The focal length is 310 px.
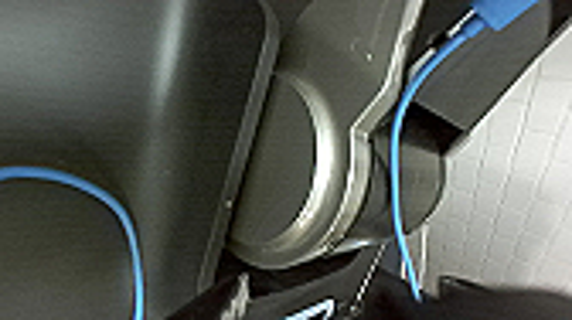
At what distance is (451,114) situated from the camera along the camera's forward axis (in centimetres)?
19.4

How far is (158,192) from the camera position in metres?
0.175

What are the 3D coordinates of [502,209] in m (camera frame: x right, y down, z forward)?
(0.748, 0.138, 1.035)

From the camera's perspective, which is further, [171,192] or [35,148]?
[171,192]

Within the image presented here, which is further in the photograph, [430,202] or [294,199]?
[430,202]

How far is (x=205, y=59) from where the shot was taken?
170 mm

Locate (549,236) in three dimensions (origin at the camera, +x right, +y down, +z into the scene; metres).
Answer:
(0.851, 0.216, 0.967)

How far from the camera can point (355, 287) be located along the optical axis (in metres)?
0.398

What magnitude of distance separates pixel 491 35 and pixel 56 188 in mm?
222

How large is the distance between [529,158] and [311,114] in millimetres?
1008

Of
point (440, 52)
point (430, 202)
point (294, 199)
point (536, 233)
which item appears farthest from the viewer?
point (536, 233)

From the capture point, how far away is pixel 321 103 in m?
0.155

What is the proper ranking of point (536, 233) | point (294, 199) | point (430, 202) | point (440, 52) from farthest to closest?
point (536, 233) > point (430, 202) > point (294, 199) > point (440, 52)

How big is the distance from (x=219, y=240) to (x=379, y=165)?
0.100m

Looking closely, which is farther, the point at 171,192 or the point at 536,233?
the point at 536,233

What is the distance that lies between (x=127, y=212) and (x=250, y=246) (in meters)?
0.069

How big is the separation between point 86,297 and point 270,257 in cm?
10.0

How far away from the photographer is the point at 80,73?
141mm

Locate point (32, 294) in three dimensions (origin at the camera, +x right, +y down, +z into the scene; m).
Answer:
(-0.117, 0.059, 0.143)

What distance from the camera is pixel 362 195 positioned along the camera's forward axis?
155mm

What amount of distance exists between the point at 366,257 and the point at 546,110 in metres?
0.748

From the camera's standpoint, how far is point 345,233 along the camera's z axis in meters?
0.161

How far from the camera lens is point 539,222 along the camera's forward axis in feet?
3.163
